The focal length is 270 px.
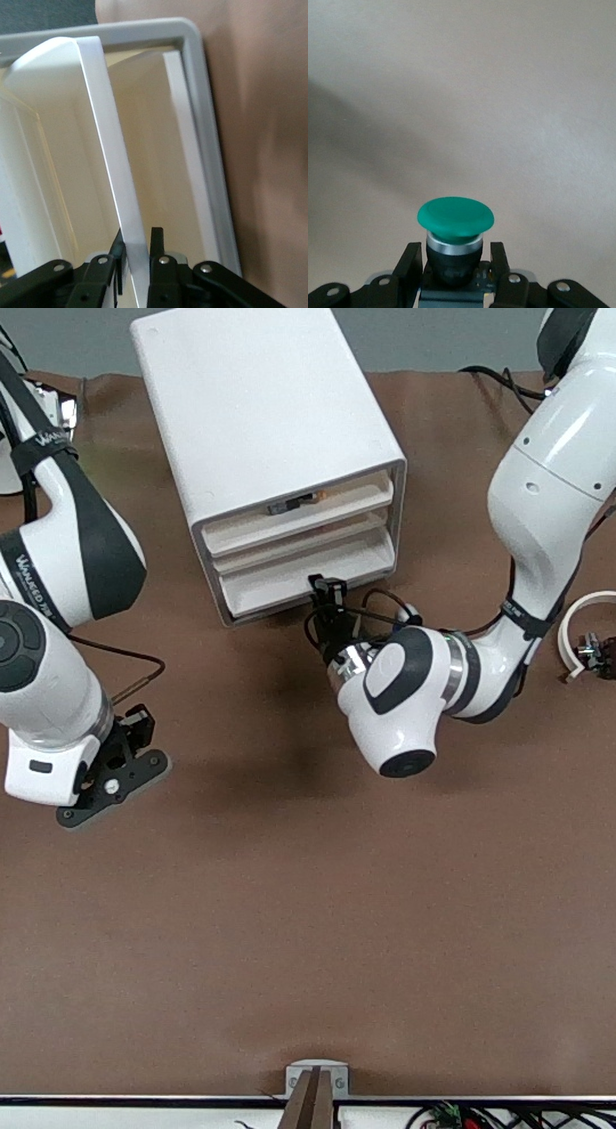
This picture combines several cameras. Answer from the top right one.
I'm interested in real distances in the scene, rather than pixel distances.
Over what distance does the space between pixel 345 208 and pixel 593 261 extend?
13.20 inches

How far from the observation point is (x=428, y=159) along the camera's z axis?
1.121 feet

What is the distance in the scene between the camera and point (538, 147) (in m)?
0.33

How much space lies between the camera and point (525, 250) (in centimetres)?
35.5

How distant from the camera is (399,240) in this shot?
0.36 meters

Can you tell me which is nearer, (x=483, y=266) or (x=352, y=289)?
(x=483, y=266)

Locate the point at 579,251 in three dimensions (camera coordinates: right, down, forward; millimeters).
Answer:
(156, 129, 353)

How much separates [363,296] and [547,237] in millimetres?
288

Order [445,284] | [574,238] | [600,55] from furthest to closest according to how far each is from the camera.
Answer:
[574,238] → [600,55] → [445,284]

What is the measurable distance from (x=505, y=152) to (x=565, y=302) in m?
0.25

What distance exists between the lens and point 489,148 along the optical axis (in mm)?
337

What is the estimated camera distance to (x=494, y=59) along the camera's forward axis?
0.32 m

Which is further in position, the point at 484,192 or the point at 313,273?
the point at 313,273

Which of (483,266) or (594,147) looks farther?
(594,147)

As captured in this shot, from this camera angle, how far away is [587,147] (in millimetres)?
332

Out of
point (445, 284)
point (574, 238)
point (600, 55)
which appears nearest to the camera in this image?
point (445, 284)

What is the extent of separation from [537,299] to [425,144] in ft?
0.83

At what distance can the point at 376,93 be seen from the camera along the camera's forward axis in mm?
332

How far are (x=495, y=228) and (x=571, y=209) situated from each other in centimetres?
10.1

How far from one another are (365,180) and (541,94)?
242 millimetres

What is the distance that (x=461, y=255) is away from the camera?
0.13 meters

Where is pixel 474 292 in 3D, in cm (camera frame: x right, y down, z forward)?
(0.6, 6.8, 13.3)

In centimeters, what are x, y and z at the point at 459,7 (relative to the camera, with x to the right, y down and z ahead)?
(-0.2, -16.8, 31.4)
